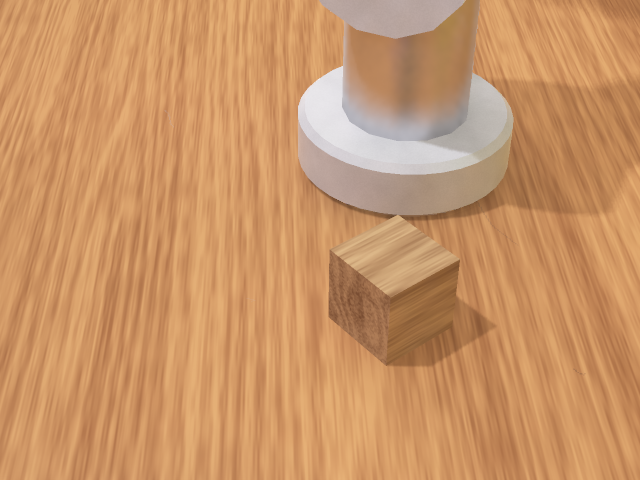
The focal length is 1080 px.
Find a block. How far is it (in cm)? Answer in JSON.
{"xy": [392, 288], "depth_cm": 48.1}
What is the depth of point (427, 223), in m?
0.588
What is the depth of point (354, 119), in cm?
59.8
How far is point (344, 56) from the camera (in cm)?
59.1
